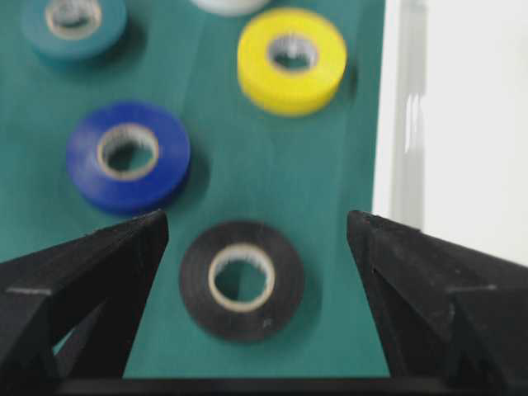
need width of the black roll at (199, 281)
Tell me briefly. Close to 69 mm.
